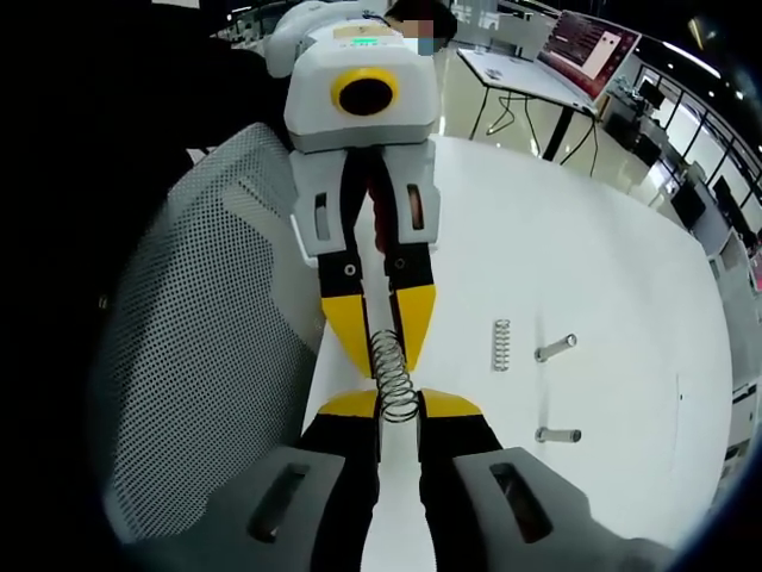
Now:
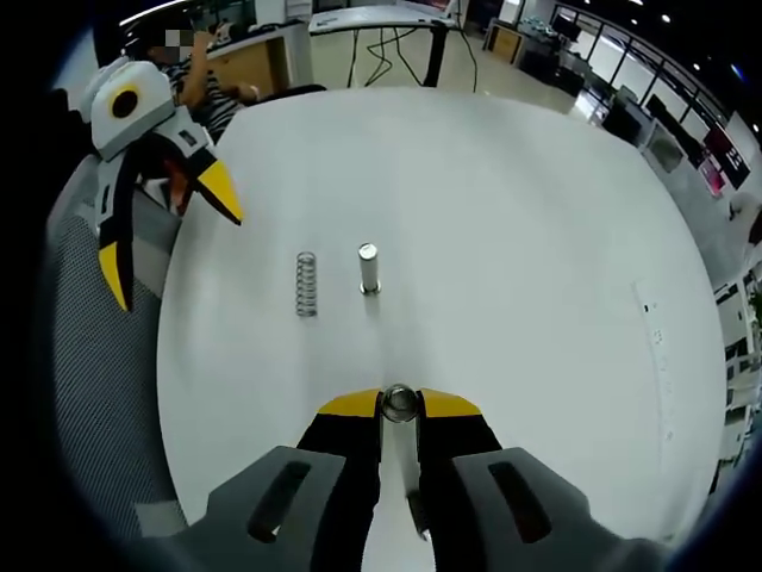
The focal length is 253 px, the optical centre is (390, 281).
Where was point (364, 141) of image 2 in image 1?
[530, 219]
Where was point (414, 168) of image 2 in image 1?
[567, 260]
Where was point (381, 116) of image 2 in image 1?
[537, 193]
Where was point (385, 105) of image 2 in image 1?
[537, 181]
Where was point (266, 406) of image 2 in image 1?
hidden
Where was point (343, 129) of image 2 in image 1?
[511, 198]
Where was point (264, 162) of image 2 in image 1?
[446, 208]
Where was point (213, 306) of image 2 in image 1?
hidden
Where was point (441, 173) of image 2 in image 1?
[582, 269]
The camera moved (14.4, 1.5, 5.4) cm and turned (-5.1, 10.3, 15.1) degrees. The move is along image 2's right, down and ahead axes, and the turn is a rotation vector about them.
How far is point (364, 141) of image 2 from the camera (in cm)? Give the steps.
In image 1: (530, 219)
Lens distortion: too large to triangulate
Depth by eye ~ 28.5 cm
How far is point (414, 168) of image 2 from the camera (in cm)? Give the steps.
In image 1: (567, 260)
Lens distortion: too large to triangulate
Depth by eye ~ 26.6 cm
